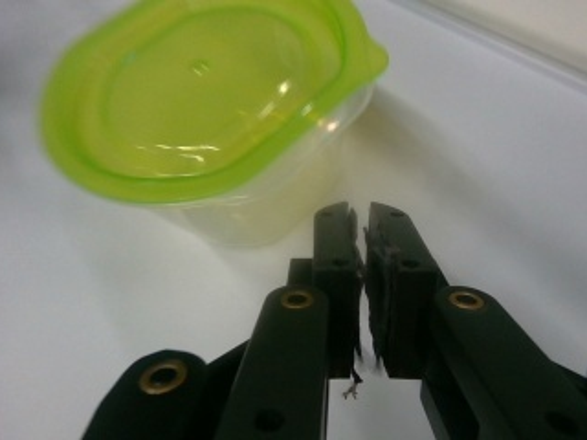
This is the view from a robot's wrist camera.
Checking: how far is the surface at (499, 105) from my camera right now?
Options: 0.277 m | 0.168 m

0.168 m

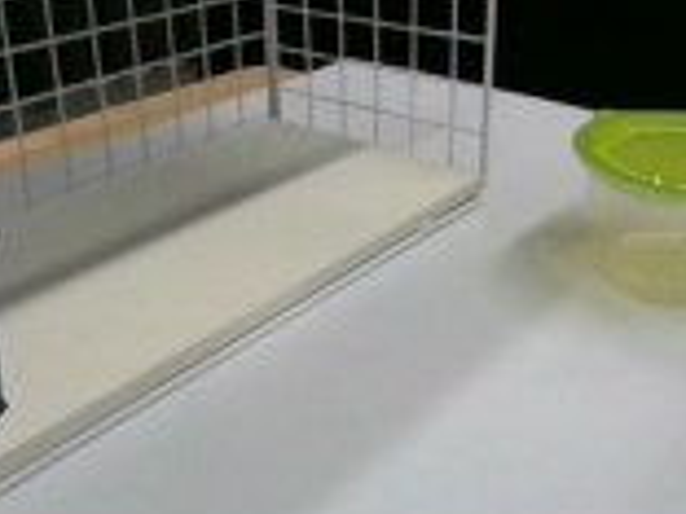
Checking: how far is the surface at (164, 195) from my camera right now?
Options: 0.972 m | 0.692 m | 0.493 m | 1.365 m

0.493 m

